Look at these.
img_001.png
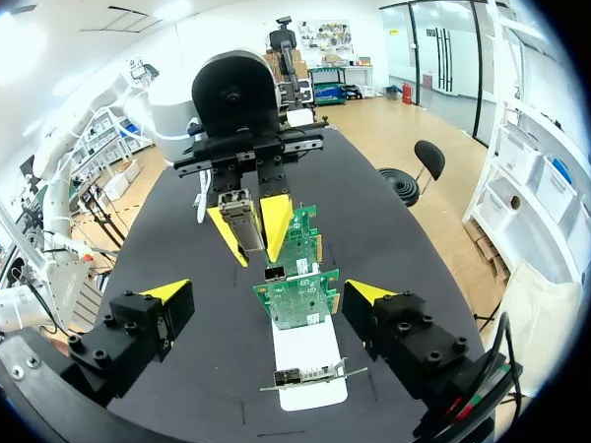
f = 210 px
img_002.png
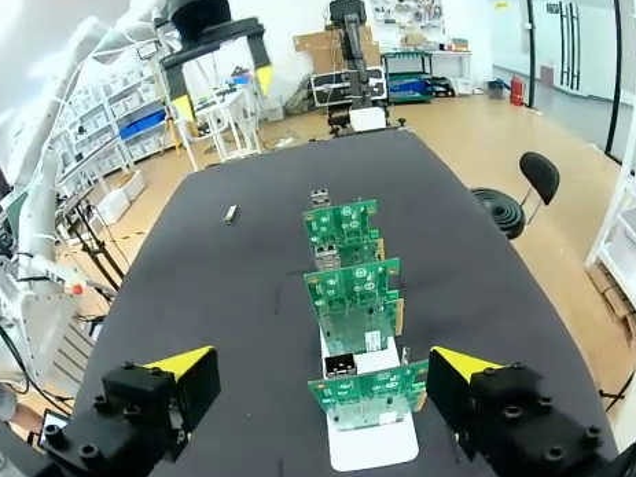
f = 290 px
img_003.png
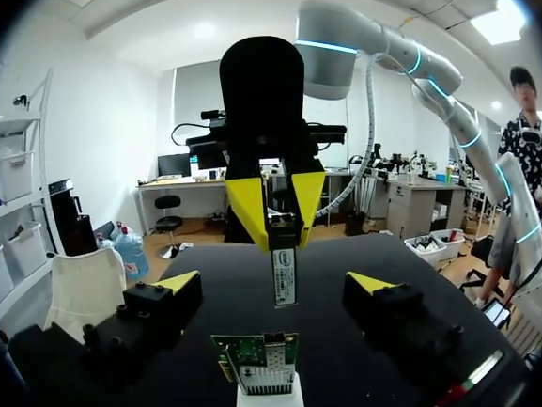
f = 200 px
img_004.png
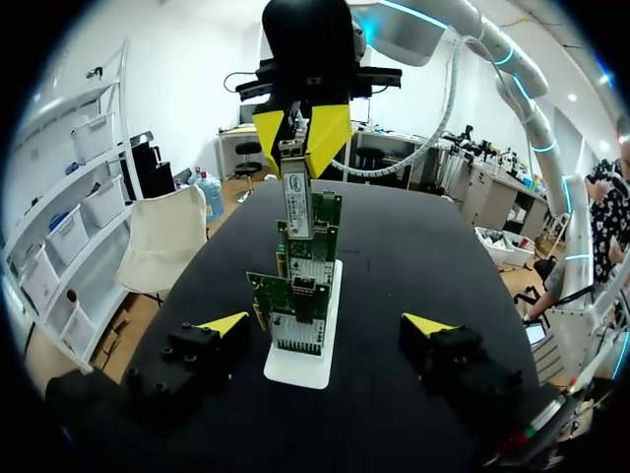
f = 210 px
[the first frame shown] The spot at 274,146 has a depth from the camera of 16 centimetres.
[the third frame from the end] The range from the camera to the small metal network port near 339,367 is 13 centimetres.
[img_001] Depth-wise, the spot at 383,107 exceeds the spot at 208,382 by 277 centimetres.
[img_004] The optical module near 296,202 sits 11 centimetres from the camera.
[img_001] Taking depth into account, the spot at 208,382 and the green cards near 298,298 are 19 centimetres apart.
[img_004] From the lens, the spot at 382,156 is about 210 centimetres away.
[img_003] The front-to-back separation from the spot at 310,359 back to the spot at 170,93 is 233 centimetres.
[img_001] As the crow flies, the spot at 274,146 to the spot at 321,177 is 34 centimetres.
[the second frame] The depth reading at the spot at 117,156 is 369 centimetres.
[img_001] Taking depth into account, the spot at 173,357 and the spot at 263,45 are 372 centimetres apart.
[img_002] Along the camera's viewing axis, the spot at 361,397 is 15 centimetres out.
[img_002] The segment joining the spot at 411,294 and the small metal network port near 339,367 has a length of 23 centimetres.
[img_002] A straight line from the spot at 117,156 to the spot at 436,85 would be 482 centimetres long.
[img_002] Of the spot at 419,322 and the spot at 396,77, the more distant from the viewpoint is the spot at 396,77.
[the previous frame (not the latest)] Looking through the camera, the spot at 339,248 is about 53 centimetres away.
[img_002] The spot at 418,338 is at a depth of 29 centimetres.
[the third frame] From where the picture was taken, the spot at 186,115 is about 265 centimetres away.
